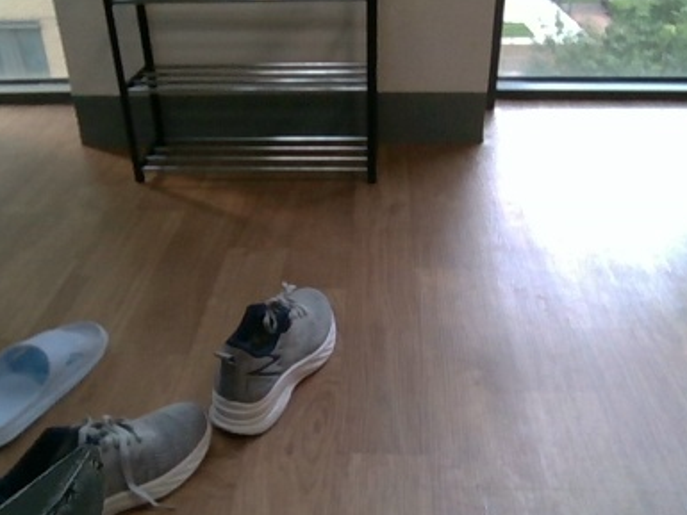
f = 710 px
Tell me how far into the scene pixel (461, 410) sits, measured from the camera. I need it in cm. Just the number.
85.0
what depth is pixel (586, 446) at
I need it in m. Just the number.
0.797
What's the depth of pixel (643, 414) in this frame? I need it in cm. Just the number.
84.2
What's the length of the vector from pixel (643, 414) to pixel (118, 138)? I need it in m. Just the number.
1.329
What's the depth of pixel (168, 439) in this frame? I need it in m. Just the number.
0.724
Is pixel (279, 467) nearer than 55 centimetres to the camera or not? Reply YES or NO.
NO
